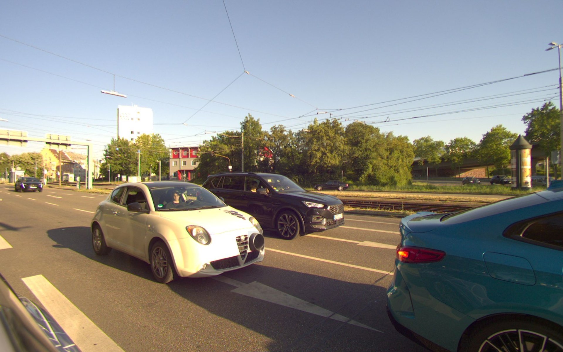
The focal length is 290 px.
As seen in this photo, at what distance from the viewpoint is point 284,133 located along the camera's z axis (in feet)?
186

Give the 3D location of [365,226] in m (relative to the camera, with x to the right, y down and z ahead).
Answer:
(2.74, 1.56, 9.09)

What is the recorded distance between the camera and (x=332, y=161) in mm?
45829

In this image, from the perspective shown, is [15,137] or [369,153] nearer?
[15,137]

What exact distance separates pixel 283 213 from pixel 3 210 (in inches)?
642

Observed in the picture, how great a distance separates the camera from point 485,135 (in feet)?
247

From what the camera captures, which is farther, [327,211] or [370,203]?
[370,203]

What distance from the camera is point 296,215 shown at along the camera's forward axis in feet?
22.8

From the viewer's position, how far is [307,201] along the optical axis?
7.15 metres

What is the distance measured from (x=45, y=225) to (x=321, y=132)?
40.6 m

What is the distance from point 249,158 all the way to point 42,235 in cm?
5501

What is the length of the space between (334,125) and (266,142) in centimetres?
1435

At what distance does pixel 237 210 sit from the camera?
5095 millimetres

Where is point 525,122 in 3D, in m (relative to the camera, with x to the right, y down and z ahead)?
(50.60, -10.34, 59.72)

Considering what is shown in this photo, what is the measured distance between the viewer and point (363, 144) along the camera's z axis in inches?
1834

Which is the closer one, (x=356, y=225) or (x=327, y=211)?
(x=327, y=211)

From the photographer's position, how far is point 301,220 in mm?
6977

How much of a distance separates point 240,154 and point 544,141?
66212 mm

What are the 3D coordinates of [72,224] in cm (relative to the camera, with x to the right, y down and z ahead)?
(-695, 164, 992)

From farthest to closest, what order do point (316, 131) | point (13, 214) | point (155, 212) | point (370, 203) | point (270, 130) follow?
point (270, 130) → point (316, 131) → point (370, 203) → point (13, 214) → point (155, 212)

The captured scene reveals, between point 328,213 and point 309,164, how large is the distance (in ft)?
138

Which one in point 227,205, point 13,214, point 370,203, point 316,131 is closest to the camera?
point 227,205

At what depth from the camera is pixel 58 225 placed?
966 cm
